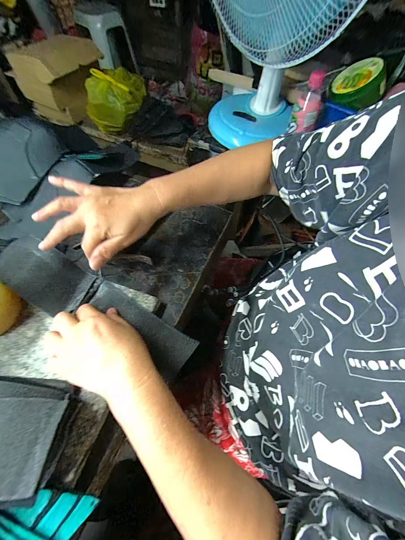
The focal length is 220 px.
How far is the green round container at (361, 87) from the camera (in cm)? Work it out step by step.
Edge pixels: (330, 85), (386, 84)
Actual span ≈ 12.9 cm
Span in pixels = √((386 - 330)² + (85 - 84)²) = 56 px
Distance = focal length · actual span / span in pixels = 220 · 12.9 / 56 = 50.7 cm
